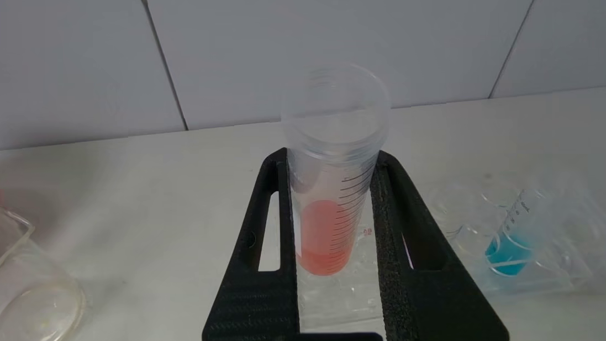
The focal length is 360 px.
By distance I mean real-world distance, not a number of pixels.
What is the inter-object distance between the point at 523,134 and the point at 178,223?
0.416 metres

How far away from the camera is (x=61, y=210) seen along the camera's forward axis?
0.367m

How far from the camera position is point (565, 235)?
341 mm

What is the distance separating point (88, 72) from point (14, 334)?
0.831 feet

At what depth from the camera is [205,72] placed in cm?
39.3

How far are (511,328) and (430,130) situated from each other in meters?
0.236

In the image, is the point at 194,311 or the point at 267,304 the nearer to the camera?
the point at 267,304

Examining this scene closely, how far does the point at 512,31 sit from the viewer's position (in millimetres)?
409

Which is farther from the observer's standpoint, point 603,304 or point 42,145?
point 42,145

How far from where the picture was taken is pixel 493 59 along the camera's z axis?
43.5 centimetres

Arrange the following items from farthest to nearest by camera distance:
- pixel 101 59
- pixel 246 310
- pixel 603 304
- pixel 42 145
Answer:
pixel 42 145, pixel 101 59, pixel 603 304, pixel 246 310

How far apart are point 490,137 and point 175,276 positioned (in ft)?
1.263

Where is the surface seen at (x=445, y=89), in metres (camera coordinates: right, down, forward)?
(0.183, -0.104, 0.458)

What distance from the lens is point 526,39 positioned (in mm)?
420

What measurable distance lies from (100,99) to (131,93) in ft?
0.119

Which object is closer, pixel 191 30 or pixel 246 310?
pixel 246 310

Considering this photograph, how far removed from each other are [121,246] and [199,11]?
23.9 centimetres

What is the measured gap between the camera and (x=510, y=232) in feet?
0.889

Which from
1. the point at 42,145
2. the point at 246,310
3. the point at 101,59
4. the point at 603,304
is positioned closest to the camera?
the point at 246,310

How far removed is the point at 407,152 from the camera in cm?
41.5

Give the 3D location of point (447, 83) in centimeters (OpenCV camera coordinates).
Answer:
(18.3, -11.0, 45.1)

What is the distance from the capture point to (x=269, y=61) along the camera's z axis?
0.395 meters

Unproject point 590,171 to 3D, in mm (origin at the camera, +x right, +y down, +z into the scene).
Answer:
(321, 1, 395)
